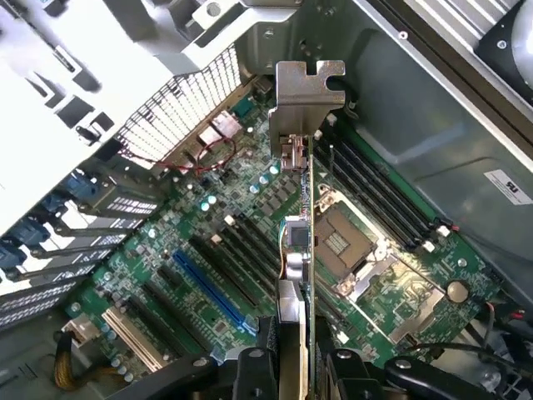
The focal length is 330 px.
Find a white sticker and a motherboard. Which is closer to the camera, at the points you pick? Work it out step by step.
White sticker: at (496, 177), depth ≈ 21.0 cm
Motherboard: at (187, 287), depth ≈ 31.4 cm
Depths: 21.0 < 31.4
Closer to the camera: white sticker
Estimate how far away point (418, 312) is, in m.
0.267
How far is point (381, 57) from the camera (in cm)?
19.9
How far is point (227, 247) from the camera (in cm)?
29.9
